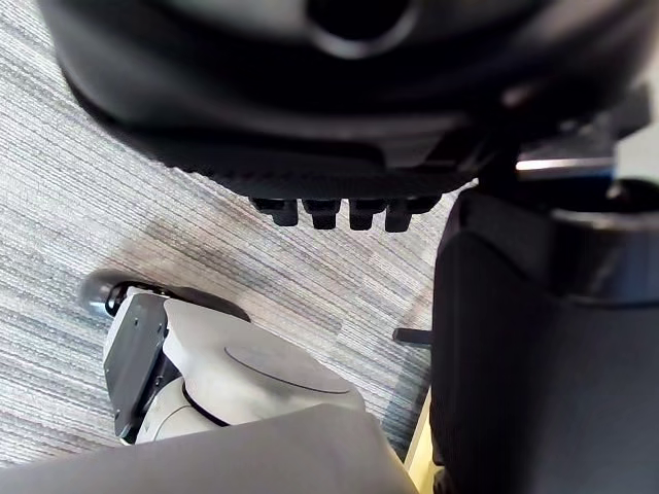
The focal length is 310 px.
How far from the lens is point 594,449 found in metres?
0.033

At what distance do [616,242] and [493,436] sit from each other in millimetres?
28

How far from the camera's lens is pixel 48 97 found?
32.6 cm

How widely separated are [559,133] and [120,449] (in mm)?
97

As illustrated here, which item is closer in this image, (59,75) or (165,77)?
(165,77)

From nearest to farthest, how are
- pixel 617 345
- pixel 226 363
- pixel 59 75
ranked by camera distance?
pixel 617 345 → pixel 226 363 → pixel 59 75

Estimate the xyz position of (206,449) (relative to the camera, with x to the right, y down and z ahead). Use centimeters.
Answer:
(-2.8, 3.9, 6.4)

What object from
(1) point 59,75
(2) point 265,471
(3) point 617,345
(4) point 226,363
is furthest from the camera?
(1) point 59,75

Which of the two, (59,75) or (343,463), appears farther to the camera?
(59,75)

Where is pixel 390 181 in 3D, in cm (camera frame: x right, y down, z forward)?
(1.0, -1.6, 6.1)

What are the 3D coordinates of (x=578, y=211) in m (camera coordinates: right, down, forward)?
(0.033, -0.007, 0.043)

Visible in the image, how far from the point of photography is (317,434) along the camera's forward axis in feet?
0.254

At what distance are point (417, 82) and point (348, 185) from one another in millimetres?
27

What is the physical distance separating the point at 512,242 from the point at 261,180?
49mm

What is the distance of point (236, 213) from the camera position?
0.395 meters

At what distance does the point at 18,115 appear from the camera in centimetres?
31.6

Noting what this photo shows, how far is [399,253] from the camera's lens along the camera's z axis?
49.9 centimetres

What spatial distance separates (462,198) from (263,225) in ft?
1.246

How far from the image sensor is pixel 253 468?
0.062 m

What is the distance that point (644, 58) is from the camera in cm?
3.8

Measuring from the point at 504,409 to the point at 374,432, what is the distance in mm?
60

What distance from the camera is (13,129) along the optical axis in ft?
1.032

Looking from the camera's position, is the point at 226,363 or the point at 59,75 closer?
the point at 226,363
